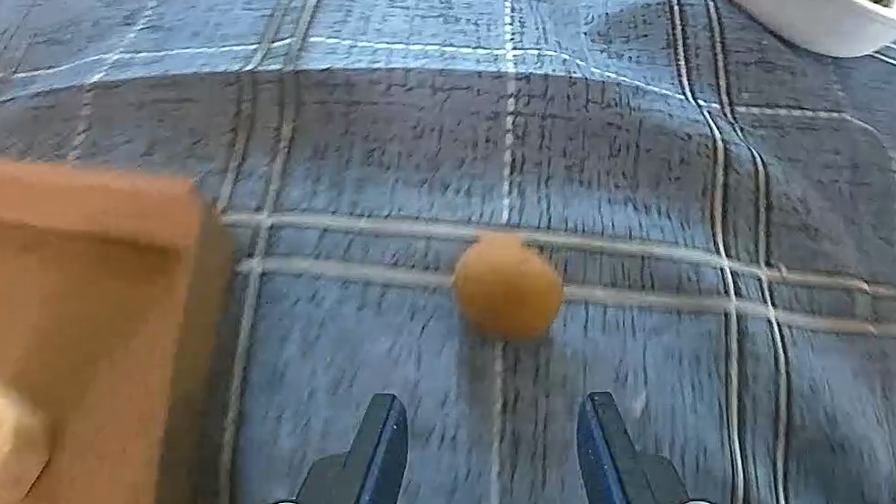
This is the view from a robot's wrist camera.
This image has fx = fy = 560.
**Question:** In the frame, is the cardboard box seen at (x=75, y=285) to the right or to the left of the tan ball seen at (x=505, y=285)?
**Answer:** left

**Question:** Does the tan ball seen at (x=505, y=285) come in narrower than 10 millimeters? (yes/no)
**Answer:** no

